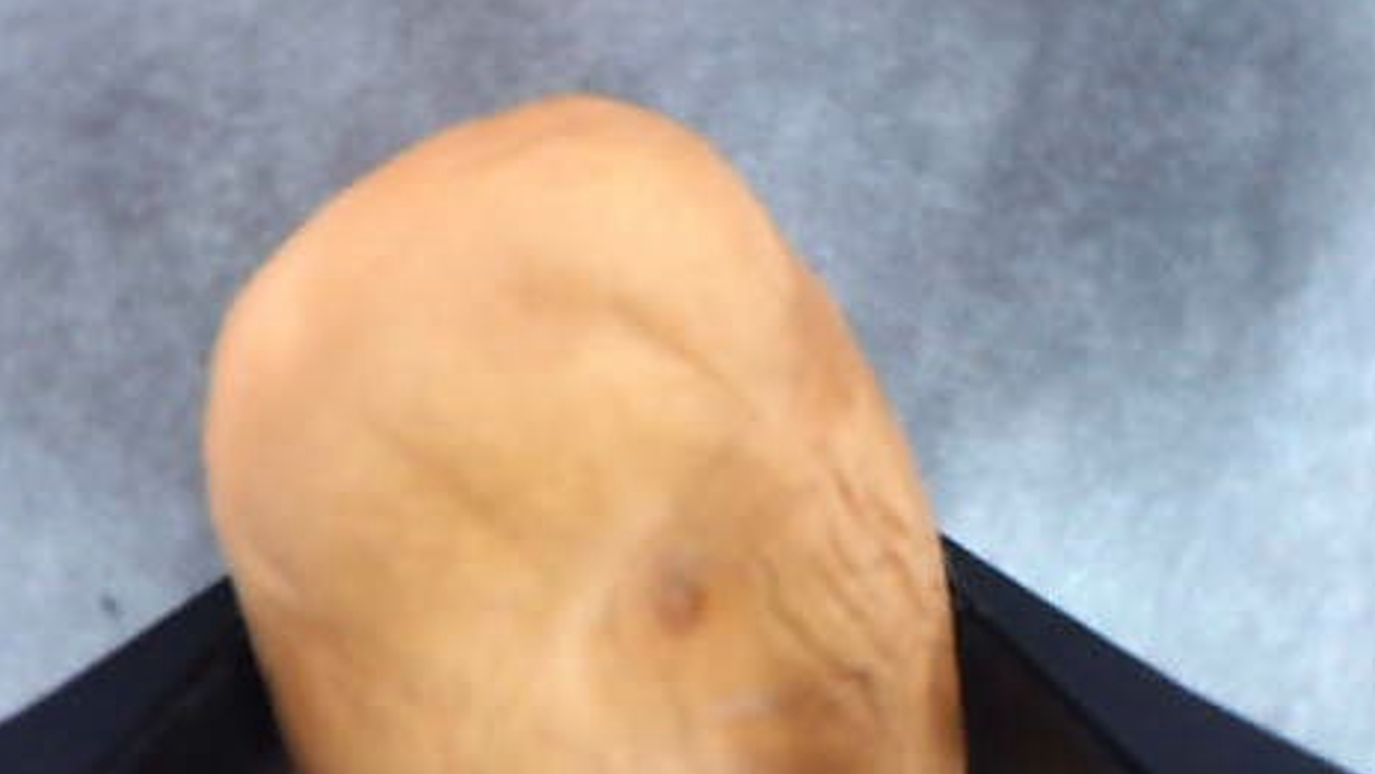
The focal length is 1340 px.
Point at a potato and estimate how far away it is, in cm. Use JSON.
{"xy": [591, 570], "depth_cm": 9.0}
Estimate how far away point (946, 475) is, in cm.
15.5
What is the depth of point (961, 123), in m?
0.15
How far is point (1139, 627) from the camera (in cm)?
16.3
